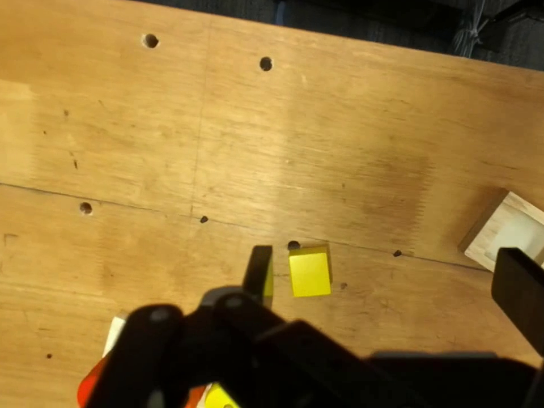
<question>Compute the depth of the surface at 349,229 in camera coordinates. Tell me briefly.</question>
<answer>I'd estimate 30.1 cm.</answer>
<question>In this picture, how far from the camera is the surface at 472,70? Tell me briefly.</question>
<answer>Close to 26.6 cm.</answer>
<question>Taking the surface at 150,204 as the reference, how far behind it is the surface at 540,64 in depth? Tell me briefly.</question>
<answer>68.5 cm more distance.</answer>
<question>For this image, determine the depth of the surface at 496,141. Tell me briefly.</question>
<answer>Close to 27.4 cm.</answer>
